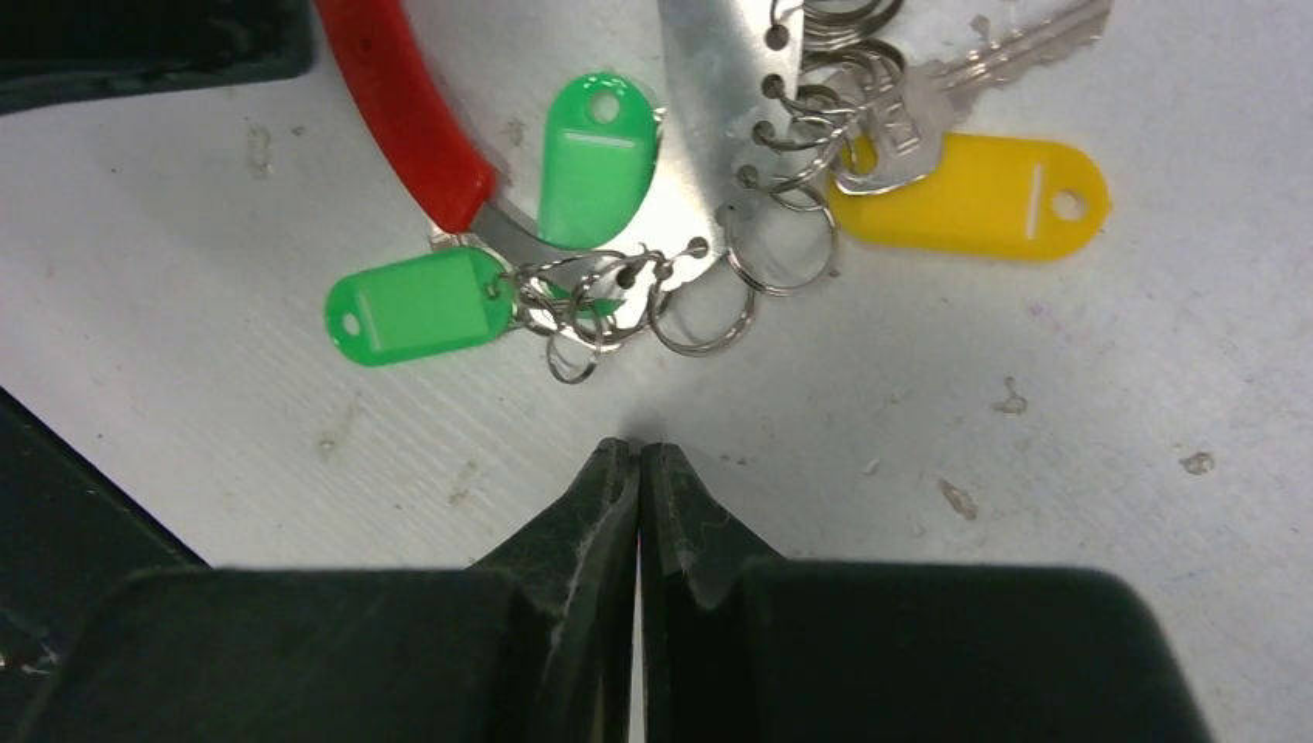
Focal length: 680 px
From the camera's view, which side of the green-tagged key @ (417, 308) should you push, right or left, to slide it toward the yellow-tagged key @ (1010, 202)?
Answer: left
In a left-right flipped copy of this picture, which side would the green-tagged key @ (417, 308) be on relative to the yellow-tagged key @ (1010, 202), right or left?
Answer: right
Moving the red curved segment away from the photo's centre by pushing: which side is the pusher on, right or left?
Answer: right
